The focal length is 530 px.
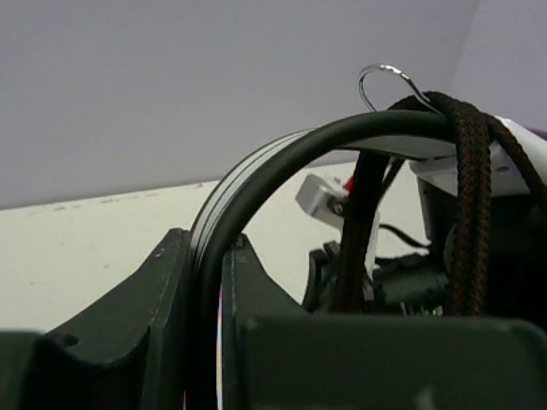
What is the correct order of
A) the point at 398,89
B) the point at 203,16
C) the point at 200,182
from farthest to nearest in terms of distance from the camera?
the point at 398,89 > the point at 200,182 > the point at 203,16

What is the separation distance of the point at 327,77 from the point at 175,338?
83.2 centimetres

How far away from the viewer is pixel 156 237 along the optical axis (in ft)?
2.546

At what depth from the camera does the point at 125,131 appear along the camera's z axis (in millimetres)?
784

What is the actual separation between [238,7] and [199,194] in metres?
0.307

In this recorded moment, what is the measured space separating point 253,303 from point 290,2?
2.476 feet

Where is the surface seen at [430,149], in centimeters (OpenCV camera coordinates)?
(5.0, -1.8, 17.2)

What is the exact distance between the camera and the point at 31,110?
27.58 inches

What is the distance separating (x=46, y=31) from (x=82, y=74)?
0.250 feet

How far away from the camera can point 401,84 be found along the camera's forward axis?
96.9 centimetres

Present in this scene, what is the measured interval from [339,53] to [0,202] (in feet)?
1.927

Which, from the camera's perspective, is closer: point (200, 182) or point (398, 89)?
point (200, 182)

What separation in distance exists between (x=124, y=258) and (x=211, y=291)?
0.637m

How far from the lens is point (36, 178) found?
0.765 m

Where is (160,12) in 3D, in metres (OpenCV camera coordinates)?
(-0.155, -0.263, 0.698)

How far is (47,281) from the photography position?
672 millimetres

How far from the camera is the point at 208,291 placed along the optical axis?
0.407 ft

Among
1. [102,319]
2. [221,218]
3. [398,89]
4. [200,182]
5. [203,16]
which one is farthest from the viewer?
[398,89]

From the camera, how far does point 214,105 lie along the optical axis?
827mm

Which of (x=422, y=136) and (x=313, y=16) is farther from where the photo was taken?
(x=313, y=16)

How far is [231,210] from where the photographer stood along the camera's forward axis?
131 mm

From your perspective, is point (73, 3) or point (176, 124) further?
point (176, 124)

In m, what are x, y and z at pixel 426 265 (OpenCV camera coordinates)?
(0.110, 0.043, 0.392)
